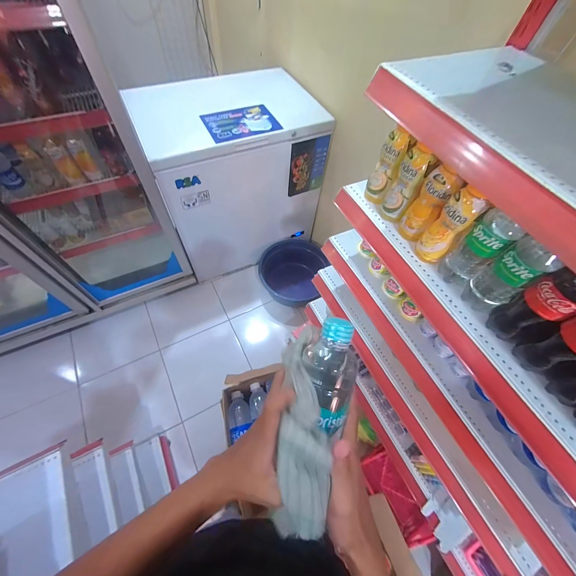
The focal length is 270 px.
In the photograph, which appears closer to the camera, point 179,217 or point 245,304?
point 179,217

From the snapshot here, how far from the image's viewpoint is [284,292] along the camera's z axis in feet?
5.831

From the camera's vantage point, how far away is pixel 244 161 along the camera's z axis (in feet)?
3.713

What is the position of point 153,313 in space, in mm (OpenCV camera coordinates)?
(-813, 156, 1615)

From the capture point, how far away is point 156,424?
128.9 centimetres

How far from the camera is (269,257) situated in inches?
66.92

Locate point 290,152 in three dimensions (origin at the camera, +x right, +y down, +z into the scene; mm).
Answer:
(9, -614, 1214)

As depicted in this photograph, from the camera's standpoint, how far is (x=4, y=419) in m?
1.283

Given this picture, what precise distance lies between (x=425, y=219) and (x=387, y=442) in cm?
80.5

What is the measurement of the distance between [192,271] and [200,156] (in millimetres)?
675

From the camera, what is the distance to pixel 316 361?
0.909 ft

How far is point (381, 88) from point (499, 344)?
0.479 metres

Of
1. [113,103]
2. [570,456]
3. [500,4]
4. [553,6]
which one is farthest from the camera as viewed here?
[113,103]

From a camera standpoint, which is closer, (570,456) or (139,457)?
(570,456)

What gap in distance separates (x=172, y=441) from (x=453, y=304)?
4.450 ft

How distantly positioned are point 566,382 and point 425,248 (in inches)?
11.32

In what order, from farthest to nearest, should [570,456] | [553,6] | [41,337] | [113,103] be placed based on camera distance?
1. [41,337]
2. [113,103]
3. [553,6]
4. [570,456]

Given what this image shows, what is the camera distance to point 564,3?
48.0 centimetres

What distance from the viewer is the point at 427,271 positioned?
0.529 meters

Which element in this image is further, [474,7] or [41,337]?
[41,337]

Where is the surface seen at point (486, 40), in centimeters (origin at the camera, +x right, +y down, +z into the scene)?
(48.8, -60.9, 65.7)

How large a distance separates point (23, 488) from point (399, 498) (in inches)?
47.07

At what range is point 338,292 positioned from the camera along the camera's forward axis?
0.922 metres
